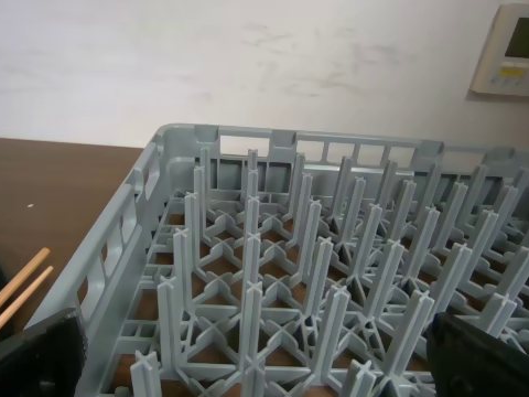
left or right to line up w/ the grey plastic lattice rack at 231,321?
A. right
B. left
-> B.
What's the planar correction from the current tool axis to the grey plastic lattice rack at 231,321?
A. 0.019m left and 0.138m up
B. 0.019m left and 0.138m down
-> B.
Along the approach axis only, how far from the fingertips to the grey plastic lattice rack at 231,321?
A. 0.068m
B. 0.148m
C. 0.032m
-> B.
